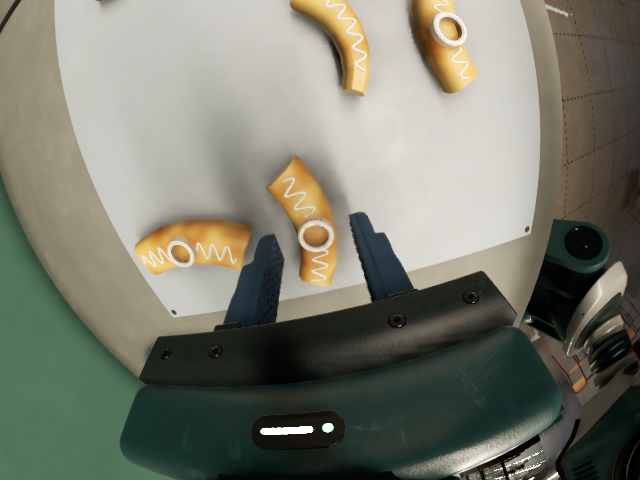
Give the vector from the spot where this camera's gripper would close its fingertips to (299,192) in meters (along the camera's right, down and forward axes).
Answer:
(-0.009, -0.026, -0.011)

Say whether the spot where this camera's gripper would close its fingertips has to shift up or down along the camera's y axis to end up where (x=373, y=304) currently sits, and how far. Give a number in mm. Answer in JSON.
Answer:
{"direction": "down", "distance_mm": 19}

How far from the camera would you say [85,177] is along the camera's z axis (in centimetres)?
14.9

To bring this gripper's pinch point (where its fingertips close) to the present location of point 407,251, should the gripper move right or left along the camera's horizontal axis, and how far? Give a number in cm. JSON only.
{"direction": "right", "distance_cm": 7.3}

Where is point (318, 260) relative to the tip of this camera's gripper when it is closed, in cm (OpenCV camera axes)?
(0.2, 1.5, 1.3)

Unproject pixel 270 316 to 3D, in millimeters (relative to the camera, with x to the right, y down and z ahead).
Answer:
(-22, 35, 107)

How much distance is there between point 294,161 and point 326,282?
88 millimetres

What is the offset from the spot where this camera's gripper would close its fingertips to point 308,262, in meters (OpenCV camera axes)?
(-0.005, 0.017, 0.015)

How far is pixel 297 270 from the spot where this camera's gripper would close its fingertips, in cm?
5.1

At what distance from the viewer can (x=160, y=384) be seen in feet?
0.182

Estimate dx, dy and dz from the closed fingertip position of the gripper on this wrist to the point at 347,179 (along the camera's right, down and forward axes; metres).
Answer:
(0.021, -0.038, 0.007)

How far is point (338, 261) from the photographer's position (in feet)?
0.628

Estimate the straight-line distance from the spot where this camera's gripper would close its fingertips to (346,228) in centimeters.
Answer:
3.4

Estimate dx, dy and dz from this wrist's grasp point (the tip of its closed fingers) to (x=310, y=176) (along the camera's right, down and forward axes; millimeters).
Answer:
(-3, -36, -8)

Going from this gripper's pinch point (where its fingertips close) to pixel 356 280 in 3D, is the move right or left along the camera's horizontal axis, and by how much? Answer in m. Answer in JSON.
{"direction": "right", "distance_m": 0.033}

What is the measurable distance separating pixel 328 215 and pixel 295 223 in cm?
2.1

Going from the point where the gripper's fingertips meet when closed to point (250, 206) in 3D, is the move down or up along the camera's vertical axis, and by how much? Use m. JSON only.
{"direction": "up", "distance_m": 0.022}

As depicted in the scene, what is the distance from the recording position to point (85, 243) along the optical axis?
18.3 cm

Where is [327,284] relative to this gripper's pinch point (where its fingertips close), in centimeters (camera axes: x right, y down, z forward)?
(0.8, 3.4, 2.6)
